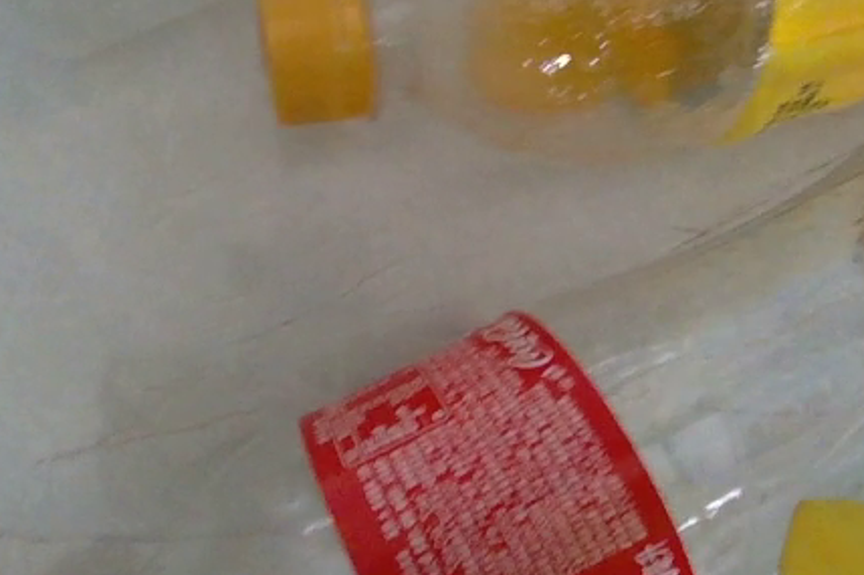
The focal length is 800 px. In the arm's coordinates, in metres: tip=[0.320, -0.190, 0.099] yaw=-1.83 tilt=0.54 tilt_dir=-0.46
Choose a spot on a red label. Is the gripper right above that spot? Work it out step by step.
Red label: at (513, 543)
Going straight down, the gripper lands at: (367, 503)
Error right in the image ~ 0.021 m
Error up in the image ~ -0.006 m
Image right, in the arm's axes = (cos(yaw), sin(yaw)) = (cos(-1.83), sin(-1.83)) = (-0.256, -0.967)
Image up, in the arm's axes = (-sin(yaw), cos(yaw)) = (0.967, -0.256)
Move = error right * image right + error up * image up = 0.021 * (-0.256, -0.967) + (-0.006) * (0.967, -0.256) = (-0.011, -0.019) m
New position = tip + move = (0.320, -0.190) + (-0.011, -0.019) = (0.309, -0.209) m
Length of the move = sqrt((-0.011)**2 + (-0.019)**2) = 0.022 m
Lined up (within 0.02 m)? 0.022 >= 0.02, so no
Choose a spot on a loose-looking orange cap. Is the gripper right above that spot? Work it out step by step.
Loose-looking orange cap: at (315, 19)
Going straight down, the gripper lands at: (367, 503)
Error right in the image ~ -0.007 m
Error up in the image ~ 0.076 m
Image right, in the arm's axes = (cos(yaw), sin(yaw)) = (cos(-1.83), sin(-1.83)) = (-0.256, -0.967)
Image up, in the arm's axes = (-sin(yaw), cos(yaw)) = (0.967, -0.256)
Move = error right * image right + error up * image up = -0.007 * (-0.256, -0.967) + 0.076 * (0.967, -0.256) = (0.075, -0.013) m
New position = tip + move = (0.320, -0.190) + (0.075, -0.013) = (0.395, -0.203) m
Length of the move = sqrt(0.075**2 + (-0.013)**2) = 0.076 m
Lined up (within 0.02 m)? 0.076 >= 0.02, so no
